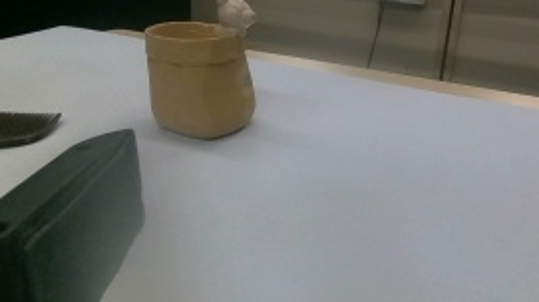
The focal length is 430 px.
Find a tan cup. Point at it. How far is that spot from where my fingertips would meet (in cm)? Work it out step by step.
Where the fingertips would meet: pixel (343, 140), depth ~ 11.2 cm
Tan cup: pixel (199, 76), depth ~ 31.5 cm
Ahead = object depth - fingertip depth = 31.5 - 11.2 = 20.3 cm
Right of the fingertips ~ -8.9 cm
Down from the fingertips ~ -3.4 cm
Total distance = sqrt(ahead**2 + right**2 + down**2) = sqrt(20.3**2 + (-8.9)**2 + (-3.4)**2) = 22.4 cm
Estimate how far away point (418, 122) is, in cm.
37.2
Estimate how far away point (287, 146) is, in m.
0.329
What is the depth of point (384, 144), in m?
0.334
